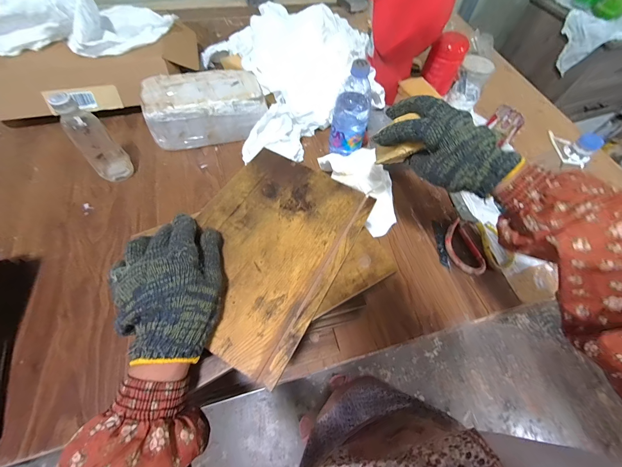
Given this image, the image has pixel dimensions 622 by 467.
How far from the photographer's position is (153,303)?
219 millimetres

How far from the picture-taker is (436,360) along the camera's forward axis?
122.5 centimetres

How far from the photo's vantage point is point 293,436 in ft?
3.464

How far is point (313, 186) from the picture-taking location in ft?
1.176

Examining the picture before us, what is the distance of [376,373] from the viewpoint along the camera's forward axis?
1.181 m

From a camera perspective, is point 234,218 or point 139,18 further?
point 139,18

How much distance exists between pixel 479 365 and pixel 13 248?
1.600 m

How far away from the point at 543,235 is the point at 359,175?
28.0 centimetres

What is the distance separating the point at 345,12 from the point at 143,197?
0.960m

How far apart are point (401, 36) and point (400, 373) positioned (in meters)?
1.221

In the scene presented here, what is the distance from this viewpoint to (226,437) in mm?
1048

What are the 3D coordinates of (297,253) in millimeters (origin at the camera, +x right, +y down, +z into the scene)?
(-15, 22, 307)

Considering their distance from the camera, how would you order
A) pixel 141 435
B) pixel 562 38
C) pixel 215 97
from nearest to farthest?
1. pixel 141 435
2. pixel 215 97
3. pixel 562 38

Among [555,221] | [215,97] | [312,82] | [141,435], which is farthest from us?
[312,82]

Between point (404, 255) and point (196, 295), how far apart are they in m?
0.379

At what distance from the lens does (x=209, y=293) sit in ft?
0.801

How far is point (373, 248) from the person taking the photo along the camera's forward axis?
32.9cm

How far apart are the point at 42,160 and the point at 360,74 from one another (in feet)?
2.192

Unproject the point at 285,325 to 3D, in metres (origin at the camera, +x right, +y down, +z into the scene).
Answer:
(-0.026, 0.091, 0.268)

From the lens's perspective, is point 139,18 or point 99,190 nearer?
point 99,190

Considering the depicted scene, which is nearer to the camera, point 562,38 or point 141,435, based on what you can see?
point 141,435

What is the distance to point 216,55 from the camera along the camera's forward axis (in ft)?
2.424

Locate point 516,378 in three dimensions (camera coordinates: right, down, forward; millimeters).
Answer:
(929, 655, 1220)
